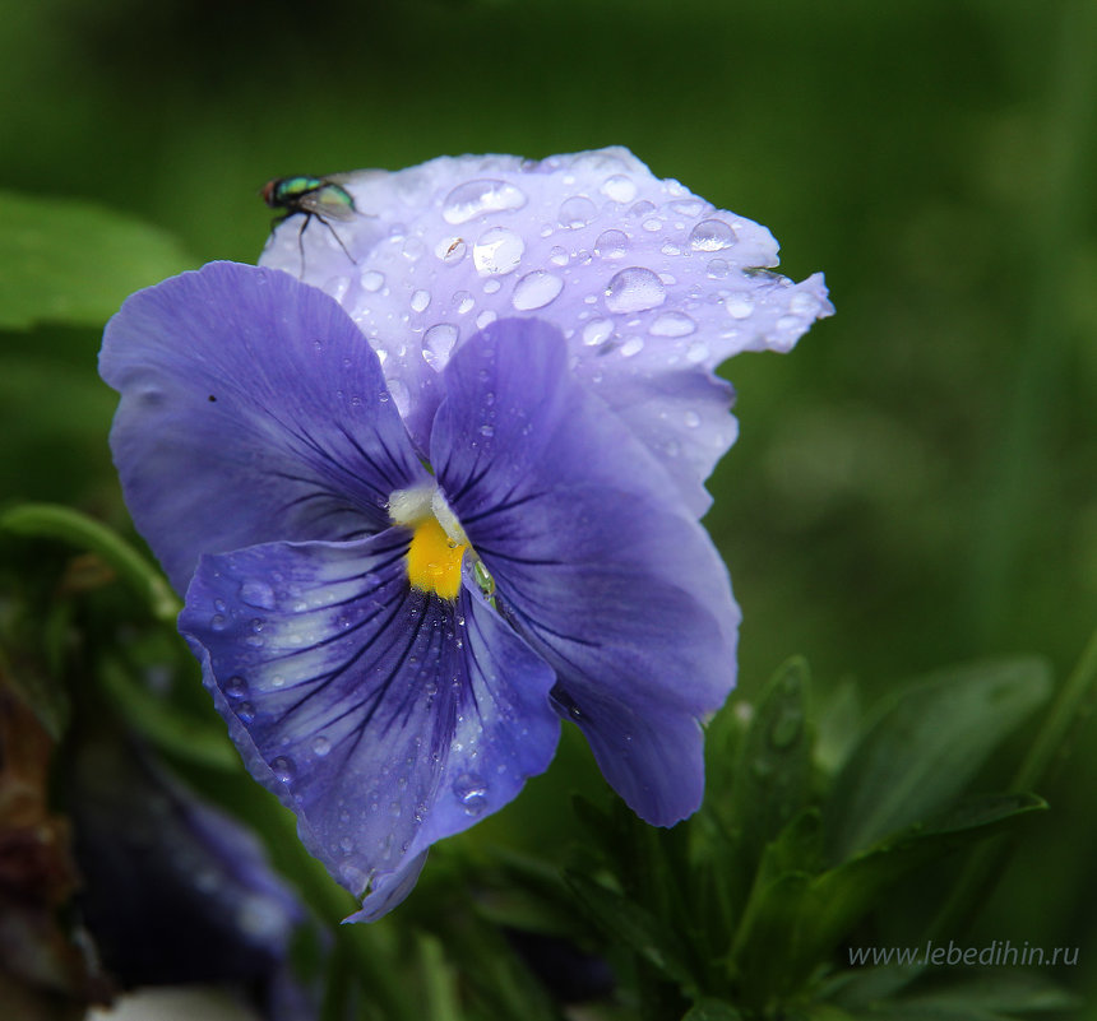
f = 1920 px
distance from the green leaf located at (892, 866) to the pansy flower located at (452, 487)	0.056 meters
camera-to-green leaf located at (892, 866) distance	0.180 meters
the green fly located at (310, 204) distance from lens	0.188 meters
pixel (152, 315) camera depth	0.165 meters
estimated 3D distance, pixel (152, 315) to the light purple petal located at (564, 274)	0.036 meters
